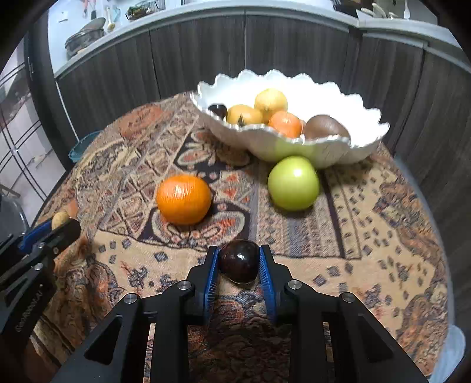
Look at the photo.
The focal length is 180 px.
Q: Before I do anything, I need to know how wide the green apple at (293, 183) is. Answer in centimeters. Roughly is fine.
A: Close to 5 cm.
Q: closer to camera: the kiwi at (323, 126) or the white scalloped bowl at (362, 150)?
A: That's the white scalloped bowl.
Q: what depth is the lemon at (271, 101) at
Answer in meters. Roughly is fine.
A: It's roughly 0.23 m from the lens.
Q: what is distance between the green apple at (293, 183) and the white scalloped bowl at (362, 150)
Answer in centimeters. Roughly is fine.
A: About 9 cm, straight-line.
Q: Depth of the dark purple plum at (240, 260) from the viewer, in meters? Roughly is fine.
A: Close to 0.11 m.
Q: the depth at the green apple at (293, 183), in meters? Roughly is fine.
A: Its depth is about 0.14 m.
